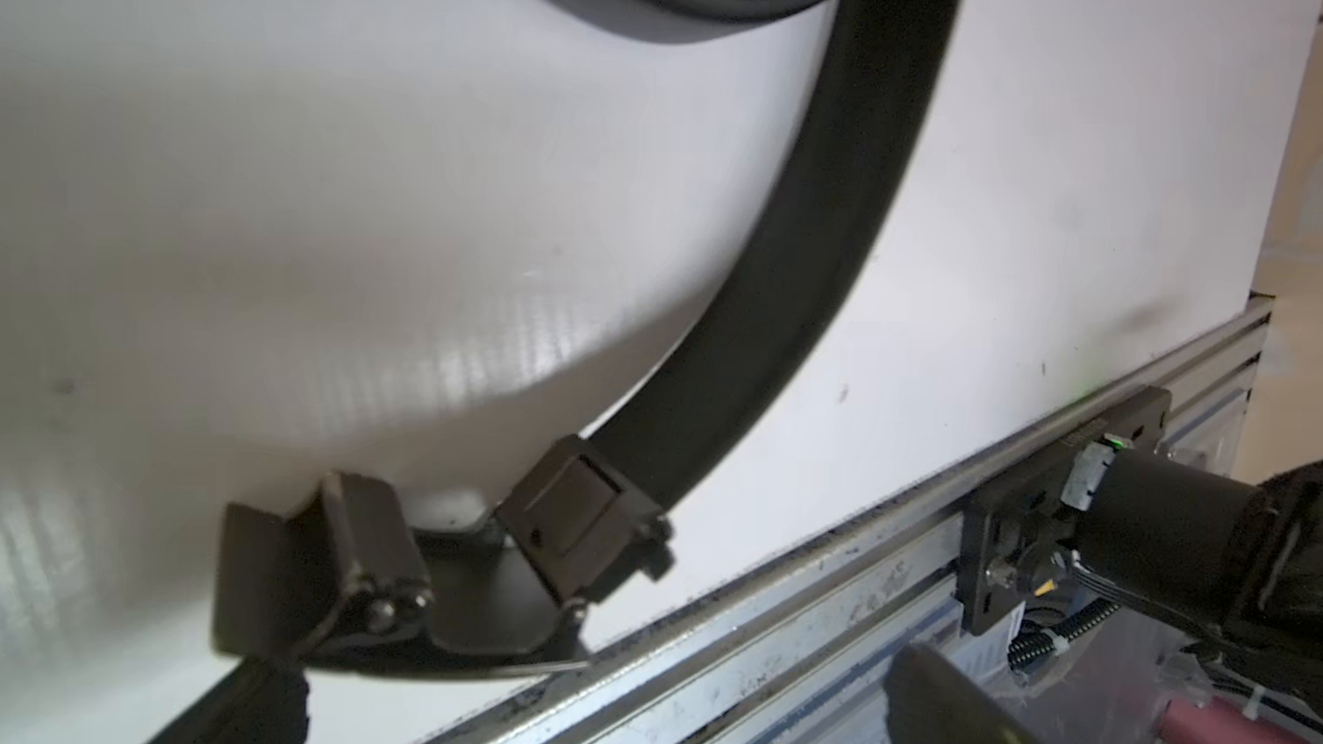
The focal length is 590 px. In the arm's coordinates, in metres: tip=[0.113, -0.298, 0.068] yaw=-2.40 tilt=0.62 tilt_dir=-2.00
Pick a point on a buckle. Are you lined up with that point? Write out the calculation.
Buckle: pixel (571, 517)
Where the gripper would land if it went straight down: (472, 516)
Error right in the image ≈ 0.015 m
Error up in the image ≈ 0.006 m
Image right, in the arm's axes = (cos(yaw), sin(yaw)) = (cos(-2.40), sin(-2.40)) = (-0.737, -0.675)
Image up, in the arm's axes = (-sin(yaw), cos(yaw)) = (0.675, -0.737)
Move = error right × image right + error up × image up = 0.015 × (-0.737, -0.675) + 0.006 × (0.675, -0.737) = (-0.007, -0.015) m
New position = tip + move = (0.113, -0.298) + (-0.007, -0.015) = (0.106, -0.313) m
Length of the move = √((-0.007)² + (-0.015)²) = 0.017 m
Lined up (within 0.02 m)? 0.017 < 0.02, so yes
